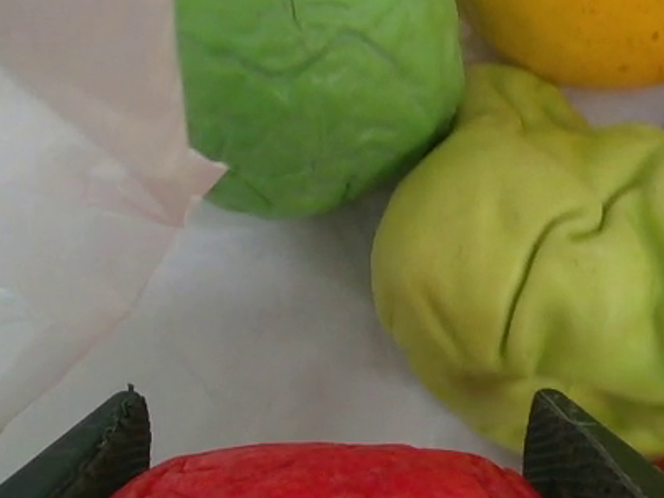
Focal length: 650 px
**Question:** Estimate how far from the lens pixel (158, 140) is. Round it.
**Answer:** 13 cm

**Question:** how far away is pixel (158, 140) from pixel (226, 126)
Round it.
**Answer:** 2 cm

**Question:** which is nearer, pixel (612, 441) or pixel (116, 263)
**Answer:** pixel (612, 441)

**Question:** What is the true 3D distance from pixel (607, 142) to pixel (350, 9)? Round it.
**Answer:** 5 cm

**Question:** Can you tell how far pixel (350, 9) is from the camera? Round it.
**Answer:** 10 cm

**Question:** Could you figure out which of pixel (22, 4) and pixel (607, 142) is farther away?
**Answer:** pixel (22, 4)

